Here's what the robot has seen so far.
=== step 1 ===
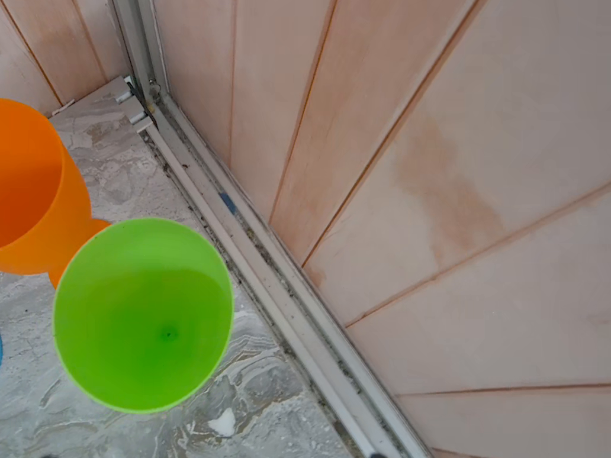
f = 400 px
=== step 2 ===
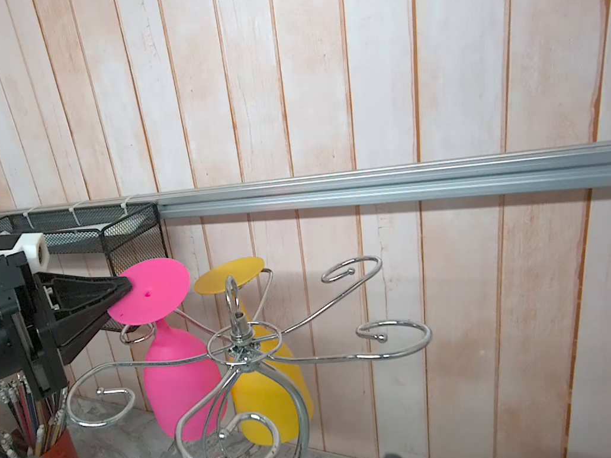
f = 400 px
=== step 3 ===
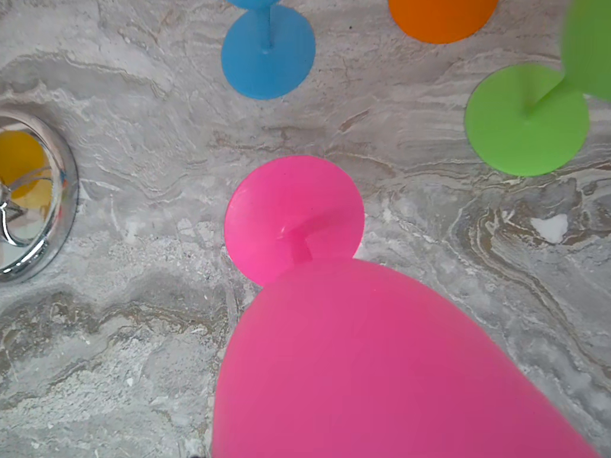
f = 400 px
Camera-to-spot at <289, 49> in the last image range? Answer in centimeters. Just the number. 32.8
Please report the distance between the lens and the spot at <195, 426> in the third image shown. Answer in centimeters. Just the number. 27.9
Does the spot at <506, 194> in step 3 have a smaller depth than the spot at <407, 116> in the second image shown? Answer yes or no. yes
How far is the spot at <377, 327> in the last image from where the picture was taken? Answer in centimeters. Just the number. 8.9
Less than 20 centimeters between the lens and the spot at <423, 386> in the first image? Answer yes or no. no
